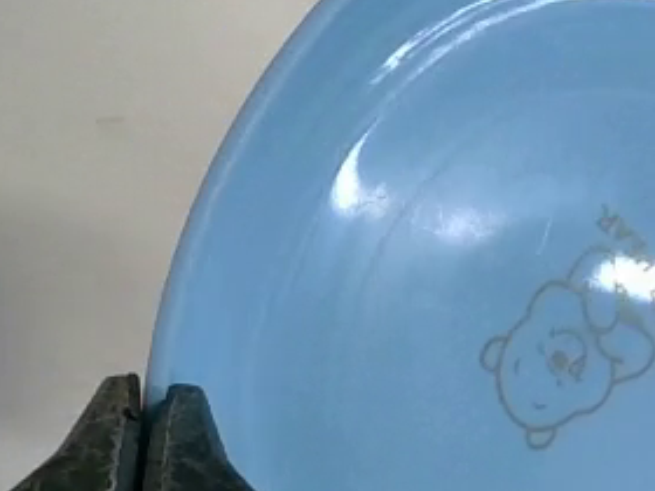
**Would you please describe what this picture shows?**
A shiny blue dish with a cartoon bear outline sits on a pale surface, with two dark gripper fingers at its left edge.

**What's the depth to point (253, 40), in m? Tell me briefly.**
About 0.457 m from the camera.

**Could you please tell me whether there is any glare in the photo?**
Yes, there are several bright white reflections on the shiny surface.

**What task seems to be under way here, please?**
Gripping a dish by its rim

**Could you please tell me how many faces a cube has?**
A cube has six faces.

**How far apart are point (253, 40) and point (583, 227) in real space, point to point, in m? Tell me briefly.**
That's roughly 0.297 m.

**Give me the depth of point (583, 227). (Unit: m) Tell me briefly.**
I'd estimate 0.190 m.

**what's the real distance the light blue plate at (583, 246) to point (639, 113)
(Unit: m) Tell me briefly.**
Approximately 0.027 m.

